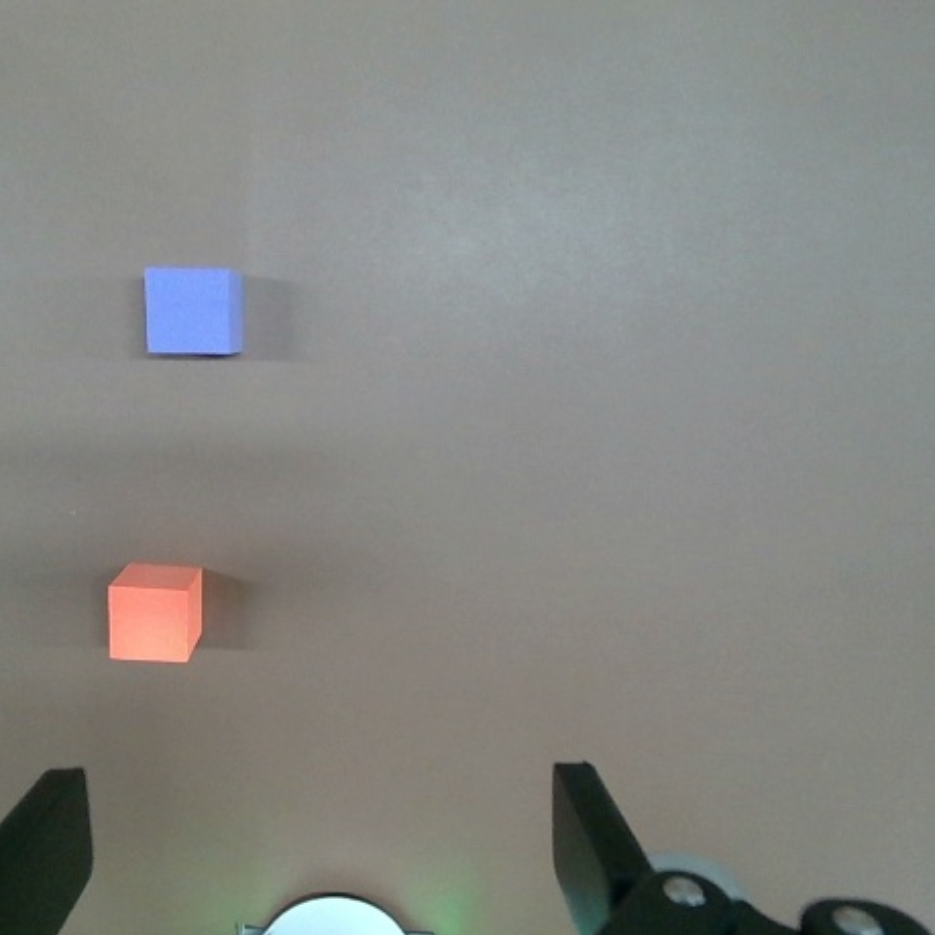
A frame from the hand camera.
How wide must the gripper open to fit around the orange block at (153,599)?
It's about 7.0 cm across.
At what distance from the camera does the blue block at (194,304) appear?
That's 56.7 cm.
How broad is the blue block at (194,304)?
Close to 6.7 cm.
Can you measure the blue block at (194,304) to the orange block at (153,599)?
The distance is about 22.8 cm.
